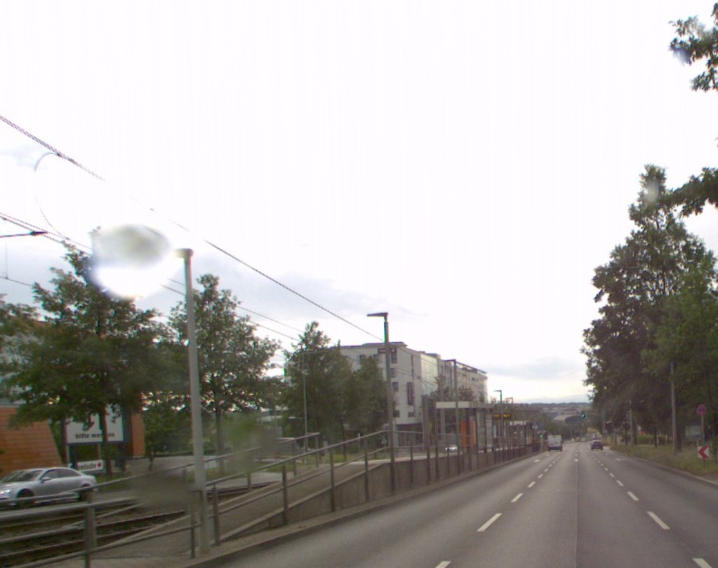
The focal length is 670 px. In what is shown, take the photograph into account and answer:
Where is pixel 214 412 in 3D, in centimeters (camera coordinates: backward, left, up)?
(-4921, 932, -862)

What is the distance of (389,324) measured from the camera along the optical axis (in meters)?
20.2

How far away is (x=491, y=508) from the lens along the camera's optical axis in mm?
14795

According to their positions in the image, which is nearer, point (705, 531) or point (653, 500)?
point (705, 531)

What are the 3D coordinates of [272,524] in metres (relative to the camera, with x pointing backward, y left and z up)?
(-12.10, 1.52, -4.09)

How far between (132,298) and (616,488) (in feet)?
103

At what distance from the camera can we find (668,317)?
118ft

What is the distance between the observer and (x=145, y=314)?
43093 millimetres

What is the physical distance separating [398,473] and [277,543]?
9.62m

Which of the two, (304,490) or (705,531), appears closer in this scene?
(705,531)

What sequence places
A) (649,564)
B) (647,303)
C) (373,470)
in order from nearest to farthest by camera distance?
(649,564) → (373,470) → (647,303)

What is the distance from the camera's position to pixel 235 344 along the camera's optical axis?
51.7 meters

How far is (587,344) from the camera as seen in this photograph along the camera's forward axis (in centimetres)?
4050

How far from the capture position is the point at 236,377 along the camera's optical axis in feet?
172

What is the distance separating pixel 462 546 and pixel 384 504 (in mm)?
7063

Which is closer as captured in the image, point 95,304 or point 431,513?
point 431,513

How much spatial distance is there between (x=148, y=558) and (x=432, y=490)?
12.8 m

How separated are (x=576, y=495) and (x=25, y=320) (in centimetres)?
2517

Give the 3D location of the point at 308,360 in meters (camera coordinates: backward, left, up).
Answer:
(-70.74, 4.66, -7.46)

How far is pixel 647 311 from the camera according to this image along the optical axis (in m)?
34.9

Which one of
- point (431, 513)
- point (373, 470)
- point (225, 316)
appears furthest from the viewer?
point (225, 316)

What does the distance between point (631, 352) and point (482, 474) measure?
11.9 meters

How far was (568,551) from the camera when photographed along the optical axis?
27.8 feet
